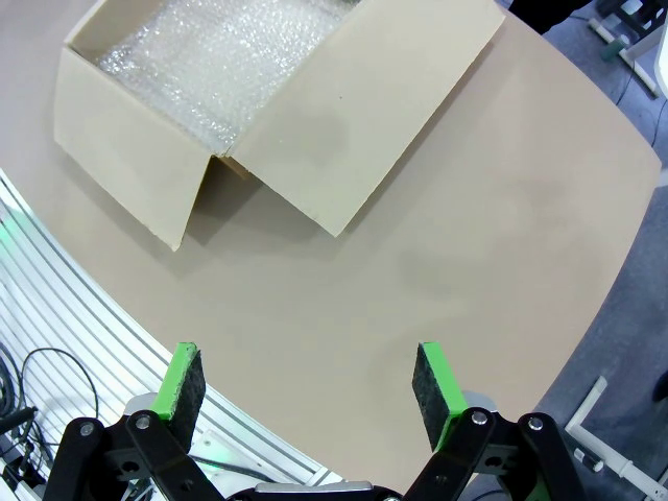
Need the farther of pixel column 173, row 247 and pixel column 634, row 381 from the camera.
Pixel column 634, row 381.
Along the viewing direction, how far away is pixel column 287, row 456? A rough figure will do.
~21 in.
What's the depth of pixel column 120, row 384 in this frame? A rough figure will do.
~21 in.
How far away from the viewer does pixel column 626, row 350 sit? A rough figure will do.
~48 in.
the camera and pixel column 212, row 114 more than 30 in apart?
No.
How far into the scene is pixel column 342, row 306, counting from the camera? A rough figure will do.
~15 in.
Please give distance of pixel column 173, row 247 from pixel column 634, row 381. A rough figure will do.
~70 in.
